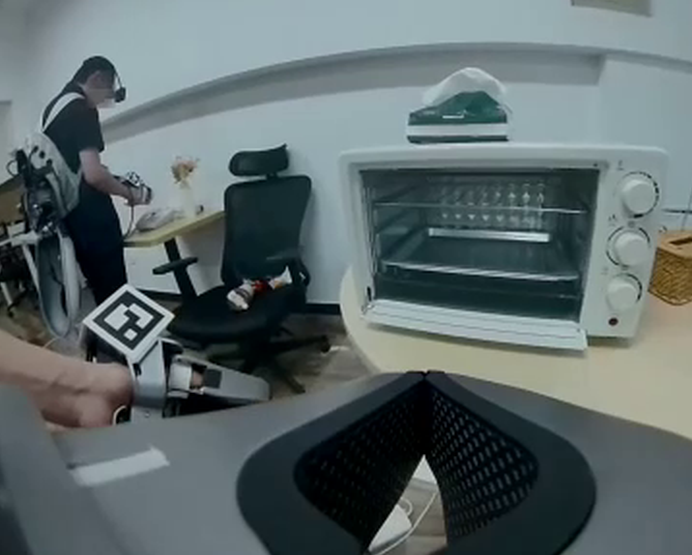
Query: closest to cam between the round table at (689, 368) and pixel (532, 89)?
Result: round table at (689, 368)
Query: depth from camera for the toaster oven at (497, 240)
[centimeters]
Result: 51
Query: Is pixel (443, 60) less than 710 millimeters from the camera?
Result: No.
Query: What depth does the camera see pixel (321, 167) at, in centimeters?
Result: 149
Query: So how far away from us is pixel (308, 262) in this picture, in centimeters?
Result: 177
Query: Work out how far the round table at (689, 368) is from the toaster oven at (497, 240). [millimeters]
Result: 389
